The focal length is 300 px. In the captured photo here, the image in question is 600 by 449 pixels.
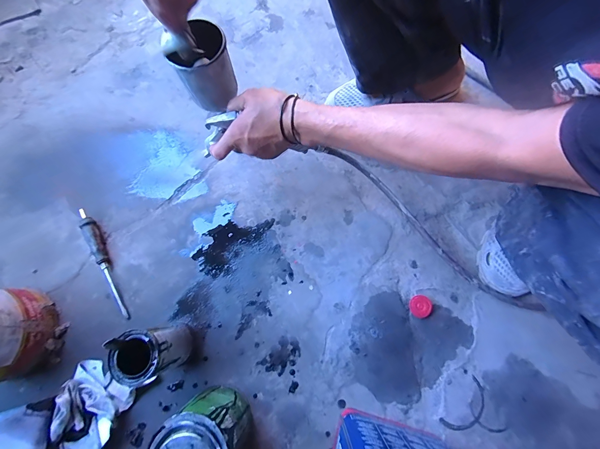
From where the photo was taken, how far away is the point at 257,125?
396 mm

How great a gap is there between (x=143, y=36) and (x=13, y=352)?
0.720 meters

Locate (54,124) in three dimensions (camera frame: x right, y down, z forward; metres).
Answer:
(-0.549, -0.223, 0.661)

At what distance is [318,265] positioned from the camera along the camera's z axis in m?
0.551

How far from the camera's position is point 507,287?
497mm

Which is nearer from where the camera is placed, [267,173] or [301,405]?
[301,405]

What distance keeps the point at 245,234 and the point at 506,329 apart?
500 mm

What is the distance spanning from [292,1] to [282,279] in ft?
2.152

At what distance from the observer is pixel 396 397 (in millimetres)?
498

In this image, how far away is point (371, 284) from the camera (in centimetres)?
53.9

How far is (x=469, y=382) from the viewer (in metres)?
0.503

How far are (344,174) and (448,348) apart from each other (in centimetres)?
36.8

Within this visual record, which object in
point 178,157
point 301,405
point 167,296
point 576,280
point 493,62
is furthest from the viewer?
point 178,157

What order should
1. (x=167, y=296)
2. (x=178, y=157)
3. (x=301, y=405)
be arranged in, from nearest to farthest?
(x=301, y=405), (x=167, y=296), (x=178, y=157)

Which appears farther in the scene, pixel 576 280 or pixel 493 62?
pixel 493 62

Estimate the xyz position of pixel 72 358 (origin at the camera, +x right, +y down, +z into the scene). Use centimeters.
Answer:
(-42.2, 24.8, 54.9)

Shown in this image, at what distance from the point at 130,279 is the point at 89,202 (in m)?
0.190

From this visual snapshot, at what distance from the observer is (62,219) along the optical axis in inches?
24.03

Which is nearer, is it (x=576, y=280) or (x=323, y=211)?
(x=576, y=280)

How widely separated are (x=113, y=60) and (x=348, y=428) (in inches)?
35.76

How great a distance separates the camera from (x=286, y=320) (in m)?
0.534

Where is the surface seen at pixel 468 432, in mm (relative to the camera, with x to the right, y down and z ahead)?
(274, 339, 483)

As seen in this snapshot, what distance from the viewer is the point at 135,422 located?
50.9 centimetres
